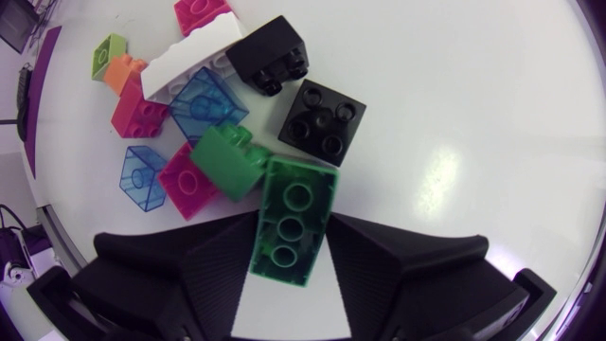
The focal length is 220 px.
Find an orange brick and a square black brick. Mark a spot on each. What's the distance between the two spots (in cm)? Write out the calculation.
Orange brick: at (125, 69), depth ~ 9.6 cm
Square black brick: at (327, 113), depth ~ 9.5 cm
Difference across the image ~ 12.8 cm
Depth difference = 9.6 - 9.5 = 0.1 cm
Distance = sqrt(difference across the image**2 + depth difference**2) = sqrt(12.8**2 + 0.1**2) = 12.8 cm
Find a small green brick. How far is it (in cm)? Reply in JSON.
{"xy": [230, 160], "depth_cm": 9.2}
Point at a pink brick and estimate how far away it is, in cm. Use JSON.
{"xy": [187, 186], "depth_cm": 10.6}
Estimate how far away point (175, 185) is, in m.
0.11
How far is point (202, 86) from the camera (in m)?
0.10
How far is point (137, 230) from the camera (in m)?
0.14
